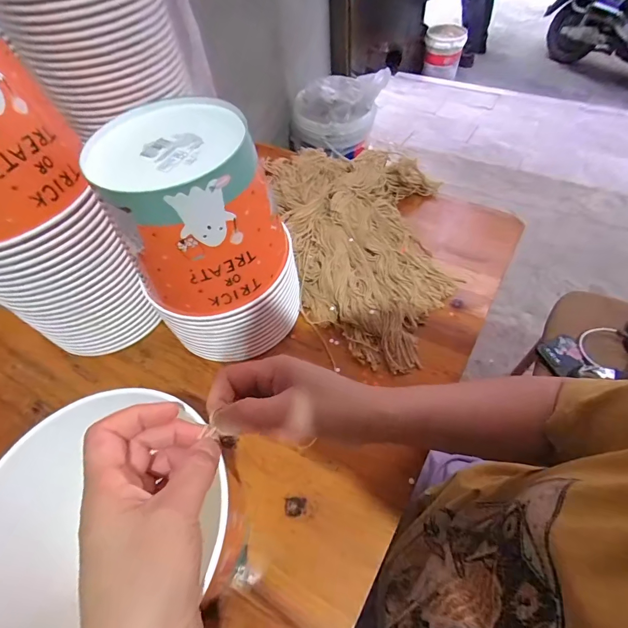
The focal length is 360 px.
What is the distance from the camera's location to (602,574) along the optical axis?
0.187 metres

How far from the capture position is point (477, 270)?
0.472m

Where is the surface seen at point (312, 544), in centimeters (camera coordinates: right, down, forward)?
(-0.2, 20.4, 32.2)

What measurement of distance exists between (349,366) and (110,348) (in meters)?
0.287

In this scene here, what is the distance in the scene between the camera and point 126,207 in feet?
0.862

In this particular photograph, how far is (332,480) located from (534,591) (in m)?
0.172

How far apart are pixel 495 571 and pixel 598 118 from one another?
257.4 cm

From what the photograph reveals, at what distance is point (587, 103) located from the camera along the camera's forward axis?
84.88 inches

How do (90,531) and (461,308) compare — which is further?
(461,308)

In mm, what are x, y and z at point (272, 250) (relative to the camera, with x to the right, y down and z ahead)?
(-40, -61, 352)

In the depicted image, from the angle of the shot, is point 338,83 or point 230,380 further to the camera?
point 338,83

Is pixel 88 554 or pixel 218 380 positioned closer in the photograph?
pixel 88 554

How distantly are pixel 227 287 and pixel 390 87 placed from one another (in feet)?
8.885

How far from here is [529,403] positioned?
314mm

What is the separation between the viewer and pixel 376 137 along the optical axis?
1.946 metres

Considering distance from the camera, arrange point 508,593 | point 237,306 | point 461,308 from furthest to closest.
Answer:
point 461,308 > point 237,306 > point 508,593

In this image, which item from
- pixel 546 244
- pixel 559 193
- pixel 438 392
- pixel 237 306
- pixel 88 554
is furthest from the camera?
pixel 559 193

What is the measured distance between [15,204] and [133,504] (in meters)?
0.257

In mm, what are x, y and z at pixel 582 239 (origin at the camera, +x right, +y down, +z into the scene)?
(932, -260, 1262)

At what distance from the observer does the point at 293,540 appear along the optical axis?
0.325m

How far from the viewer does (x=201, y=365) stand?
427mm

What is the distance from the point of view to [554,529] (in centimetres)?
21.6

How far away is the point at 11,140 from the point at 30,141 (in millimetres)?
14
